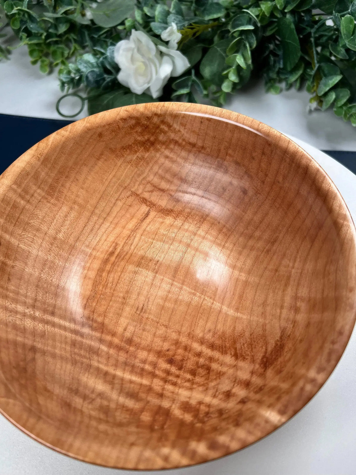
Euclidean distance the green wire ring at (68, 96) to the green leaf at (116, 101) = 0.057 m
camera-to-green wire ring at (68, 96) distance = 0.591 m
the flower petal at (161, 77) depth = 0.534 m
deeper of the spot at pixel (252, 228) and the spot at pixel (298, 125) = The spot at pixel (298, 125)
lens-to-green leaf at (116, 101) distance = 0.557 m
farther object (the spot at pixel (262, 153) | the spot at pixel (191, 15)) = The spot at pixel (191, 15)
